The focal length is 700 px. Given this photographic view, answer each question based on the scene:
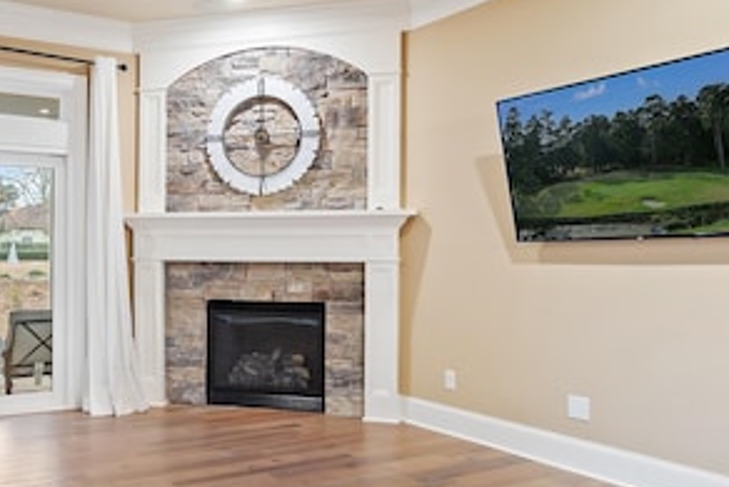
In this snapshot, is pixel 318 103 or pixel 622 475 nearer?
pixel 622 475

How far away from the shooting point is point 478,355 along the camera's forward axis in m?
4.92

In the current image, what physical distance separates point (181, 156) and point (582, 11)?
2978 mm

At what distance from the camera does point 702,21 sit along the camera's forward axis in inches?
154

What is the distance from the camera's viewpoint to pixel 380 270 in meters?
5.36

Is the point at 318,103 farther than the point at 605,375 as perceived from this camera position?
Yes

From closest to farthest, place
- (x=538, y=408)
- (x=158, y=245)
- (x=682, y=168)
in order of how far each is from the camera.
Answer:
1. (x=682, y=168)
2. (x=538, y=408)
3. (x=158, y=245)

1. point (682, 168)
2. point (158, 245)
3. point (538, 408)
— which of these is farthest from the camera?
point (158, 245)

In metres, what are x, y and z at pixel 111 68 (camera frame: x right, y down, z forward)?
(-2.02, -1.39, 5.28)

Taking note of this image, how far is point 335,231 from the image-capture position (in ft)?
17.6

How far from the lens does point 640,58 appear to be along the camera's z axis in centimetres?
414

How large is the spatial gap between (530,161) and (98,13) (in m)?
3.38

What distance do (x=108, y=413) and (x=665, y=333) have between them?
372 centimetres

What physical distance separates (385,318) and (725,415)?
87.7 inches

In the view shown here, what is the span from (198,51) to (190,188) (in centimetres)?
110

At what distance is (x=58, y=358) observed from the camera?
5.18m

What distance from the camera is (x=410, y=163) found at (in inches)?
213

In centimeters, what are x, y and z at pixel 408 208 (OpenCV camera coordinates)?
(27, -25, 538)

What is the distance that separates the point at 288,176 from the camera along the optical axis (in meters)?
5.45

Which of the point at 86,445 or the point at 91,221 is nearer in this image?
the point at 86,445

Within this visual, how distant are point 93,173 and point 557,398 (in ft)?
11.9

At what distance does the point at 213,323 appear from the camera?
18.4 feet

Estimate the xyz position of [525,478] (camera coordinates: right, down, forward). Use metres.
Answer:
(0.84, 1.32, 4.13)
